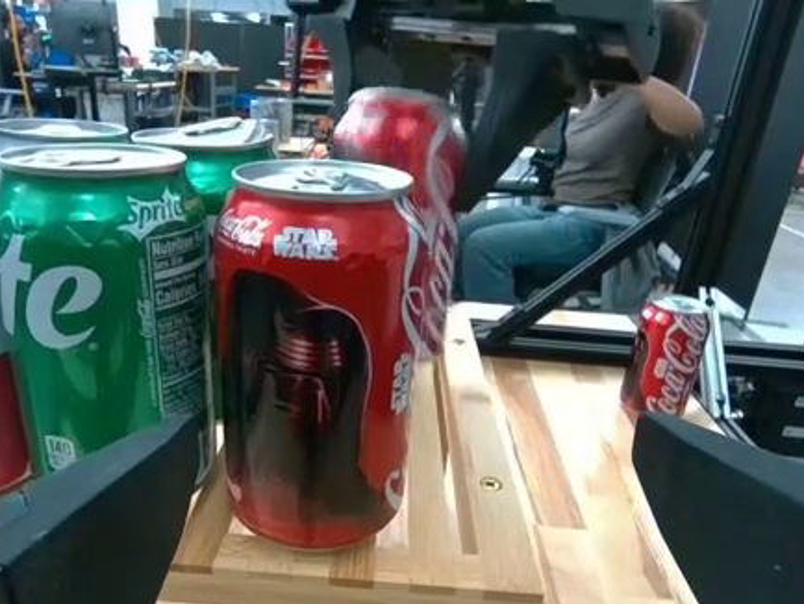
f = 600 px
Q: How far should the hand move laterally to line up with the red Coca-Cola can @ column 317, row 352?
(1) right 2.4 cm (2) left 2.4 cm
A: 2
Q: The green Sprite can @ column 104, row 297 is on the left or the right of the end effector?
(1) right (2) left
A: 2
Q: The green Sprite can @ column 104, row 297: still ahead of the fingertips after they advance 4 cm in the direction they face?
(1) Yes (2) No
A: 1
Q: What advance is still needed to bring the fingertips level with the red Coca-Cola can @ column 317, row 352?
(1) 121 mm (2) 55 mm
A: 2
